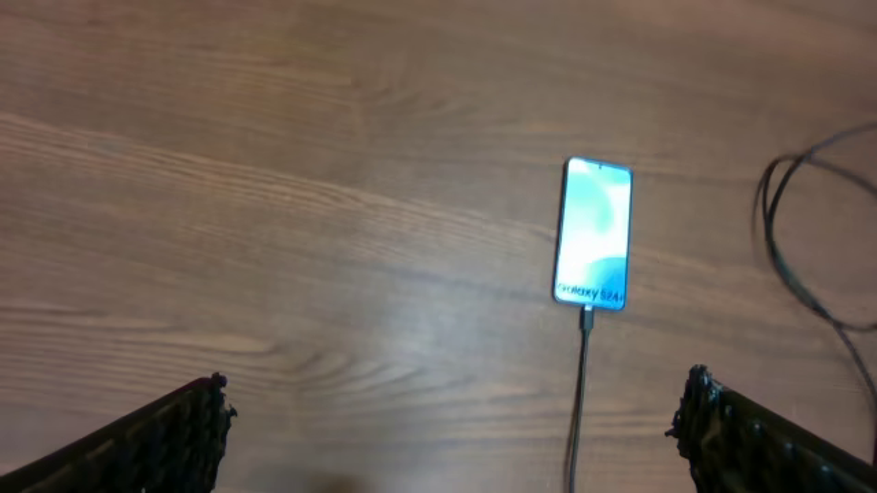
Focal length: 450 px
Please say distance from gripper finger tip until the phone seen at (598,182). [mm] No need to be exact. 431 mm.
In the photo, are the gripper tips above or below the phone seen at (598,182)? Below.
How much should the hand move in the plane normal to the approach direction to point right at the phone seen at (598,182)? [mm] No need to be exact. Right by 169 mm, then down by 76 mm.
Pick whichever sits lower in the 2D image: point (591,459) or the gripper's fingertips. Point (591,459).
